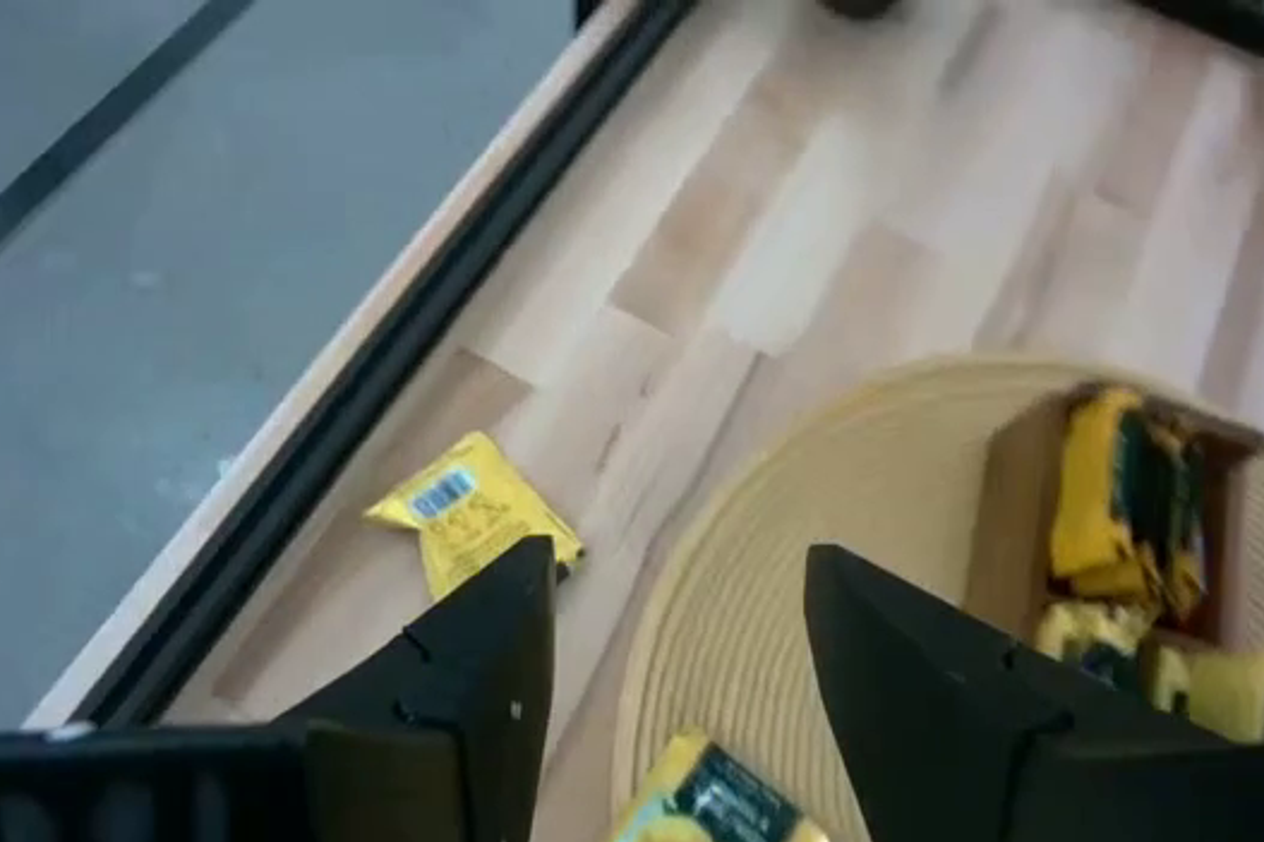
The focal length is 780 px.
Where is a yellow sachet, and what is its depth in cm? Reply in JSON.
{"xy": [466, 509], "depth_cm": 31.6}
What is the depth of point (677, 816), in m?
0.280
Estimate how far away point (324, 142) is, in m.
1.423
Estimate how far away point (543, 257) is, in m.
0.369
